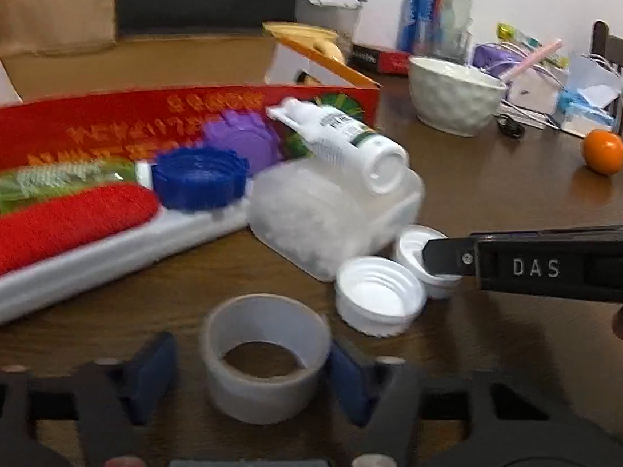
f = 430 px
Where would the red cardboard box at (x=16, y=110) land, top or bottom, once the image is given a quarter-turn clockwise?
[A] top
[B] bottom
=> A
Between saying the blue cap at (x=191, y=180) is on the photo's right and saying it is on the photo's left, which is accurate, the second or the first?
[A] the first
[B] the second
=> B
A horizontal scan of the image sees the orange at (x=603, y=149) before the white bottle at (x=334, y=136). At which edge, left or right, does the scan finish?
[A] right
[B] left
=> B
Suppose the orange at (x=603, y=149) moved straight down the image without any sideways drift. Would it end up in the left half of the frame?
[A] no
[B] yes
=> A
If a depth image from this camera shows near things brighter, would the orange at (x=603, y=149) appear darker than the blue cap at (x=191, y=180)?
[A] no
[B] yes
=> B
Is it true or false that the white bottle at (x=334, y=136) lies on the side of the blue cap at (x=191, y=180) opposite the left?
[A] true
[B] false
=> A
